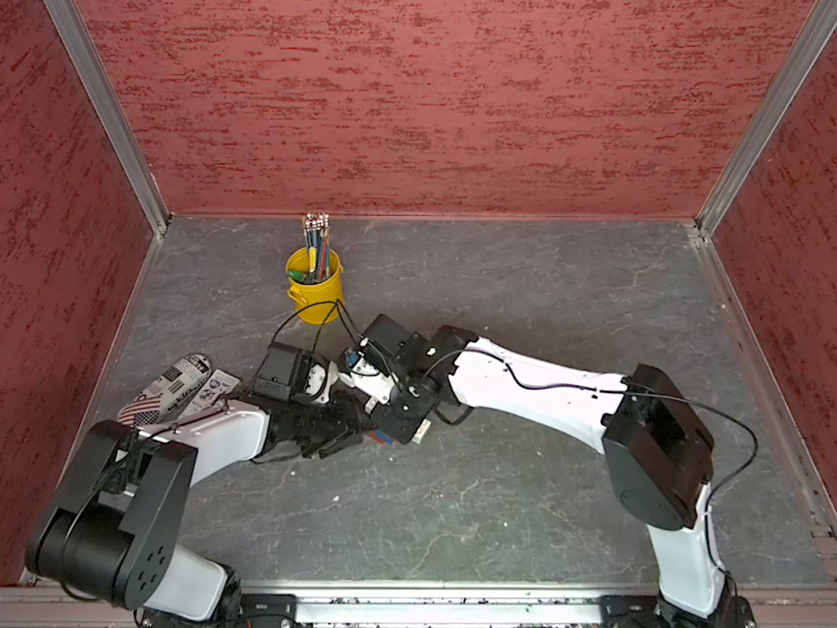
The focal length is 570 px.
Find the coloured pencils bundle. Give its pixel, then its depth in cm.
(318, 237), 97.7 cm
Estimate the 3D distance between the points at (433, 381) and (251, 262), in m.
0.65
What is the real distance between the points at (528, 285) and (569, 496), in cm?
41.2
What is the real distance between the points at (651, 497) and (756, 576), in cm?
46.3
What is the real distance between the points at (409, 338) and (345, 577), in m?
0.36
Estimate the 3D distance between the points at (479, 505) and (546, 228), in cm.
61.1
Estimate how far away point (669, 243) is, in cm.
120.1
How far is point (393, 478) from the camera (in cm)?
88.6
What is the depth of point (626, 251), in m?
1.19
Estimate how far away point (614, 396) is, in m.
0.52
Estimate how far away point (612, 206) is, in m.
1.24
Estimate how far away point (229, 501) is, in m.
0.86
